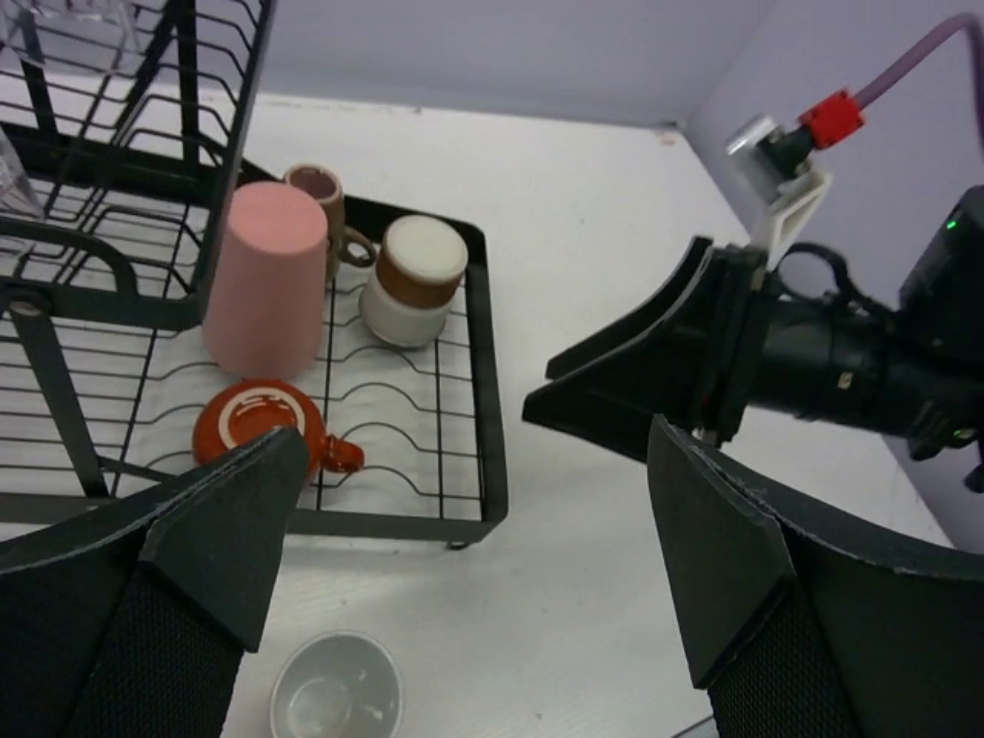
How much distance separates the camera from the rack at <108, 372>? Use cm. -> The rack at <108, 372> sits about 41.1 centimeters away.
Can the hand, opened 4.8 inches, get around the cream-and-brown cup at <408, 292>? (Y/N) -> Y
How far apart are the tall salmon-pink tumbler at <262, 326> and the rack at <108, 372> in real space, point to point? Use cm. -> ~11.7 centimeters
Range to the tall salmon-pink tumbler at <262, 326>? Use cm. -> It's about 39.9 centimeters away.
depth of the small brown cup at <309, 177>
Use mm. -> Around 453 millimeters.
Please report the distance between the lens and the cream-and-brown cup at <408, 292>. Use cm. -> 45.8 centimeters.
